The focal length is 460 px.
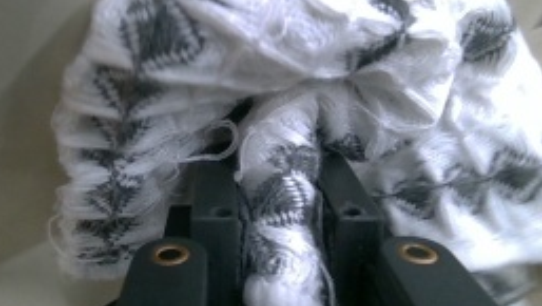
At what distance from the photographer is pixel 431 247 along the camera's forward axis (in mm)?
75

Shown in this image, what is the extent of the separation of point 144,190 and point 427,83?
0.195 ft

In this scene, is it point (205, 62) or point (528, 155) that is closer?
point (205, 62)

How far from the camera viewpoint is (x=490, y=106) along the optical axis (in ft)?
0.34

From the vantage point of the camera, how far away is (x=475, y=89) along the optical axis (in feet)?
0.33

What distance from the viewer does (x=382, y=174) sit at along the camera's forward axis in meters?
0.10

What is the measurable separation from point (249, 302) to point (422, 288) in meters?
0.03

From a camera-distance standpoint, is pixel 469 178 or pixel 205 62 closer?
pixel 205 62

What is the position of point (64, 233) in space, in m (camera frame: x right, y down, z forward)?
(-0.042, 0.016, 0.090)

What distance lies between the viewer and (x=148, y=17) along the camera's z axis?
77 mm

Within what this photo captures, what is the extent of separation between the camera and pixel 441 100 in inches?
3.72

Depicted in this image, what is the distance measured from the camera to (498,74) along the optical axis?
0.10m

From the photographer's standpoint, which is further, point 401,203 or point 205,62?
point 401,203

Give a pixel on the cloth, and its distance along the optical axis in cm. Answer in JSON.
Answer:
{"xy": [332, 93], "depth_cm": 9.2}

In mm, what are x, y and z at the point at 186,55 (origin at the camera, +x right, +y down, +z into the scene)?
(-15, -17, 79)

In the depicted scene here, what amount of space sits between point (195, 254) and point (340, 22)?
1.85 inches

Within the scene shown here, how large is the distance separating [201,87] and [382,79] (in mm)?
35

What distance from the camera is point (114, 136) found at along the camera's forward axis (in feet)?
0.28
